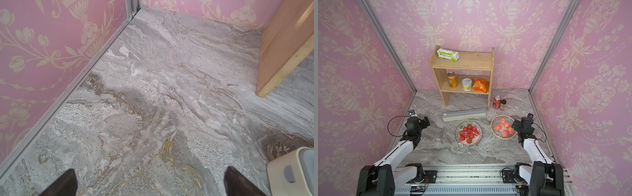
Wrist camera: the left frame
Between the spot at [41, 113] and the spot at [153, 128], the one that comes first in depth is the spot at [153, 128].
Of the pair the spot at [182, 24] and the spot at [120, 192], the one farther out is the spot at [182, 24].
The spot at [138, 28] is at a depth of 38 centimeters.
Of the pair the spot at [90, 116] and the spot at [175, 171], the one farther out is the spot at [90, 116].
